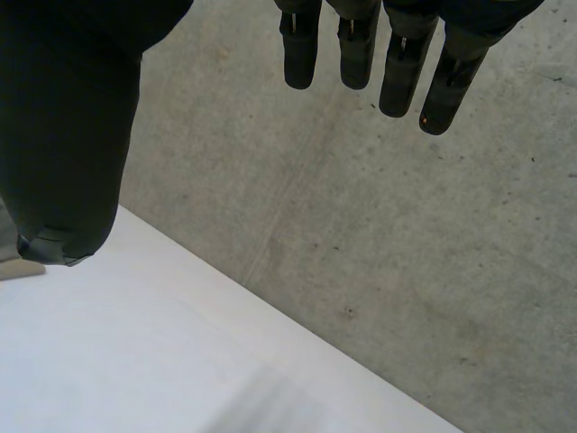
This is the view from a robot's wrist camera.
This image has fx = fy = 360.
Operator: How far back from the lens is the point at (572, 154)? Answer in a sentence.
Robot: The z-distance from the camera to the point at (572, 154) is 52.8 cm.
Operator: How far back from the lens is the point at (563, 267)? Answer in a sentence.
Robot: The z-distance from the camera to the point at (563, 267) is 53.8 cm.
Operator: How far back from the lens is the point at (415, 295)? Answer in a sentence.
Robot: The z-distance from the camera to the point at (415, 295) is 61.8 cm.
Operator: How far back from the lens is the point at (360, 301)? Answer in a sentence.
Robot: The z-distance from the camera to the point at (360, 301) is 65.3 cm.
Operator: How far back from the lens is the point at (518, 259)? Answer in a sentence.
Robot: The z-distance from the camera to the point at (518, 259) is 55.9 cm.
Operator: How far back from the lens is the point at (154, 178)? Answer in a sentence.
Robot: The z-distance from the camera to the point at (154, 178) is 80.6 cm.
